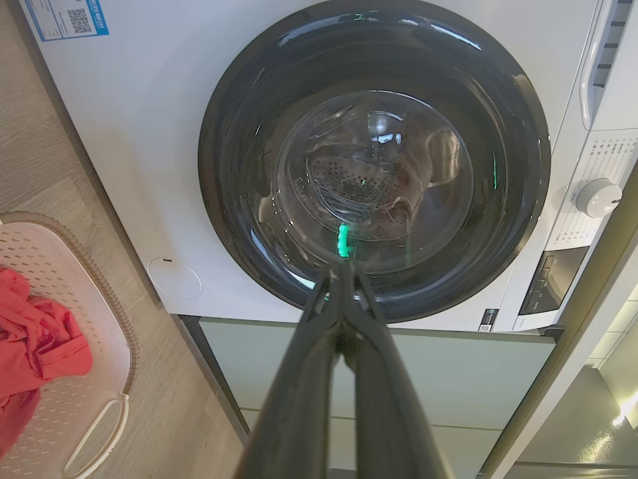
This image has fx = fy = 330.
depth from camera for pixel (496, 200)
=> Approximately 17.0 inches.
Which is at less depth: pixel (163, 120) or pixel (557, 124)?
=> Pixel (557, 124).
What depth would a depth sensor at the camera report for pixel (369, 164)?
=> Approximately 18.8 inches.
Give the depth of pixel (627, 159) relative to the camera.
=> Approximately 14.8 inches.
